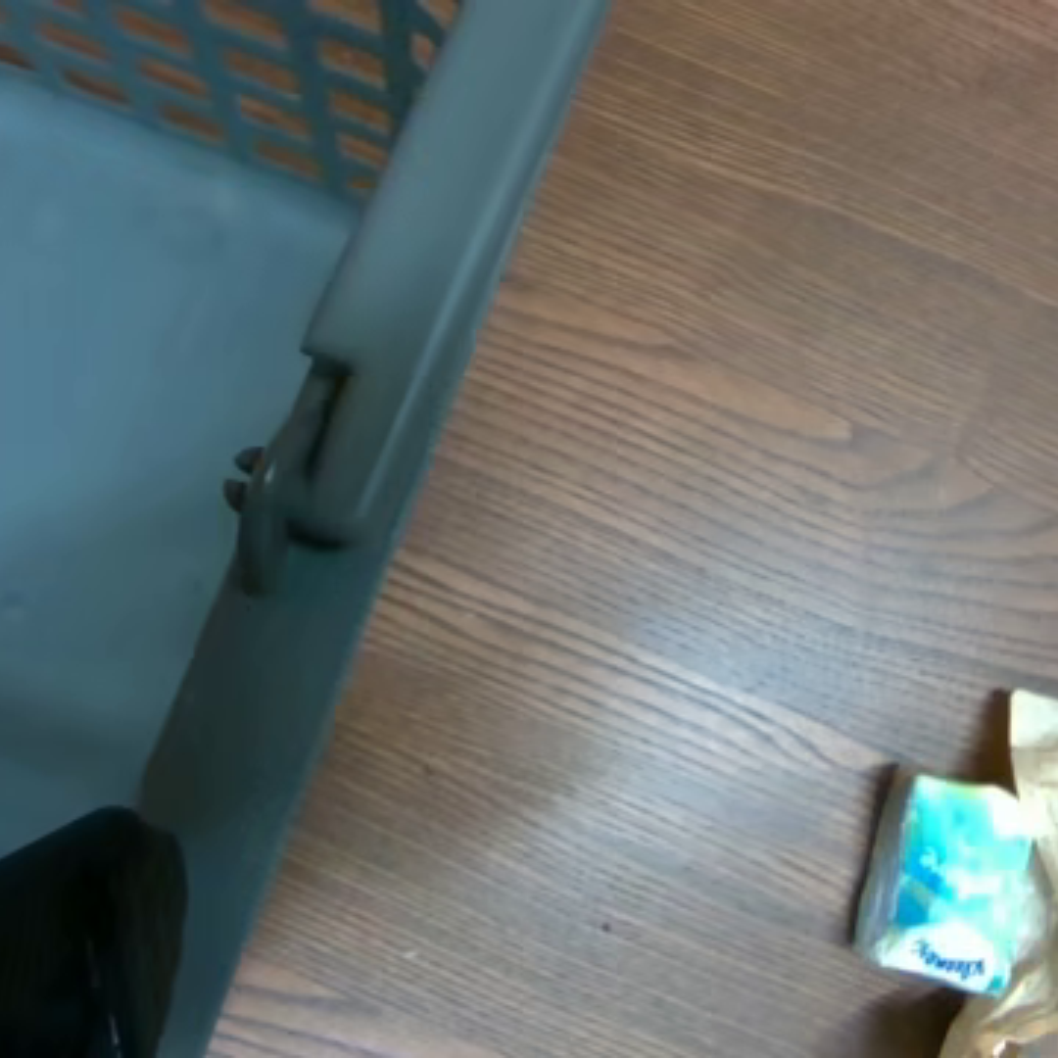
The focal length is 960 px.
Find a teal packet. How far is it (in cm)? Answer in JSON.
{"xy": [947, 900], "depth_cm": 34.9}
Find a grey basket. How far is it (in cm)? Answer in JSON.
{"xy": [98, 233], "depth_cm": 35.0}
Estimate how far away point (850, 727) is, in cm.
38.7
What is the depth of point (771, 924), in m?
0.373
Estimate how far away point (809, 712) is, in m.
0.386
